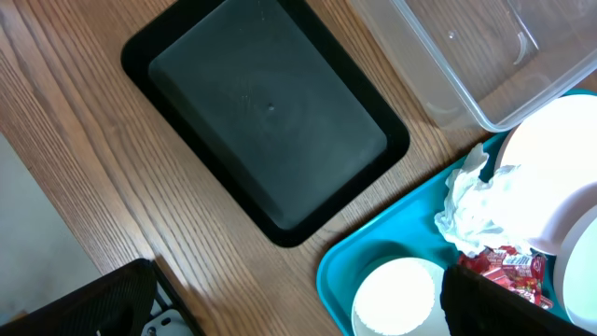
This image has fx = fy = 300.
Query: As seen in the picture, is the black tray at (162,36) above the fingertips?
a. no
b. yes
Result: b.
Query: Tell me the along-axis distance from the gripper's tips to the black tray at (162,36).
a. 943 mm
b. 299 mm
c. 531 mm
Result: b.
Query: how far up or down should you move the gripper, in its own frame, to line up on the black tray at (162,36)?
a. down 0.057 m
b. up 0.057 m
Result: b.
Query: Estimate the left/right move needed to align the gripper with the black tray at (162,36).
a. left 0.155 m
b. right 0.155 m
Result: a.
